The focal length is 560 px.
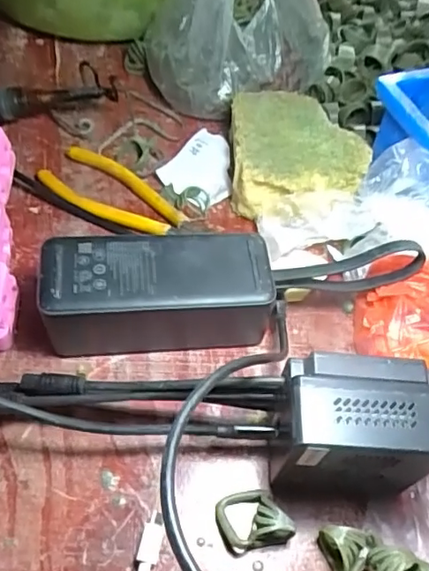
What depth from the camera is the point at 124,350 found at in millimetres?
338

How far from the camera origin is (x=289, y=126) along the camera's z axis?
0.425 metres

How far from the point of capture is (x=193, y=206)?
1.369 feet

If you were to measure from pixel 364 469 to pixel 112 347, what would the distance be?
0.160 m

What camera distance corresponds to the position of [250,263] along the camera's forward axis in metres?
0.334

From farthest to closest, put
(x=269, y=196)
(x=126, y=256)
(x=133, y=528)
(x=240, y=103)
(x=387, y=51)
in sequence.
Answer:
(x=387, y=51) > (x=240, y=103) > (x=269, y=196) > (x=126, y=256) > (x=133, y=528)

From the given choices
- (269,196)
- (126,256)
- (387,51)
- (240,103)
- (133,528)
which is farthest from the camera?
(387,51)

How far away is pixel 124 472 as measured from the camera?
0.301 m

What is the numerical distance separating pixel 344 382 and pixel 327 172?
7.64 inches

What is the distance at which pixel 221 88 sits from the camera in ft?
1.477

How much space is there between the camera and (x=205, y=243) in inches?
13.32

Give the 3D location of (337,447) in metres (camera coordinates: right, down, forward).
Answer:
(0.056, 0.073, 0.245)

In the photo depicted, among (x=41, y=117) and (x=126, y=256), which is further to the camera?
(x=41, y=117)

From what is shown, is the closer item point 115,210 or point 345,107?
point 115,210

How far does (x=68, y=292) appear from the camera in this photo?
0.310 meters

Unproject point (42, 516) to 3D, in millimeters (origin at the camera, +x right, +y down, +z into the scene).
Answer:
(-87, 118, 285)

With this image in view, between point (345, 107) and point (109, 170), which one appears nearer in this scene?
point (109, 170)

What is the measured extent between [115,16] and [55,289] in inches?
11.33

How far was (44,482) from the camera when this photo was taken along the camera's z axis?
0.296m

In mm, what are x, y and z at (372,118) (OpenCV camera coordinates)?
(134, -139, 476)

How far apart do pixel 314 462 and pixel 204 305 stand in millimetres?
106

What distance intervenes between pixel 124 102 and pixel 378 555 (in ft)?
1.260

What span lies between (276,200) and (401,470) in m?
0.205
